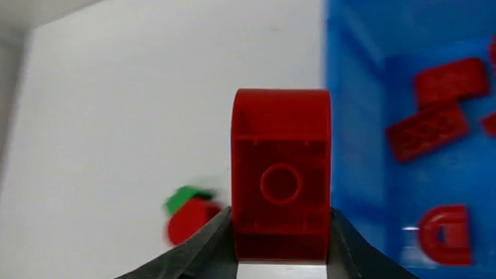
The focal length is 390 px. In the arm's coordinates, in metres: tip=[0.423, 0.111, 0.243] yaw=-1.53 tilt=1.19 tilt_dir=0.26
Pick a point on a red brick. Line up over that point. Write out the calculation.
Red brick: pixel (281, 171)
Spot straight below the gripper: (281, 217)
Gap right in the image ~ 0.012 m
Gap up in the image ~ 0.012 m
Image right, in the arm's axes = (cos(yaw), sin(yaw)) = (cos(-1.53), sin(-1.53)) = (0.041, -0.999)
Image up, in the arm's axes = (-sin(yaw), cos(yaw)) = (0.999, 0.041)
Move = gap right * image right + gap up * image up = 0.012 * (0.041, -0.999) + 0.012 * (0.999, 0.041) = (0.012, -0.011) m
Goal = tip + move = (0.423, 0.111) + (0.012, -0.011) = (0.435, 0.100) m
Length of the move = sqrt(0.012**2 + (-0.011)**2) = 0.016 m
Lined up already (within 0.02 m)? 0.016 < 0.02, so yes
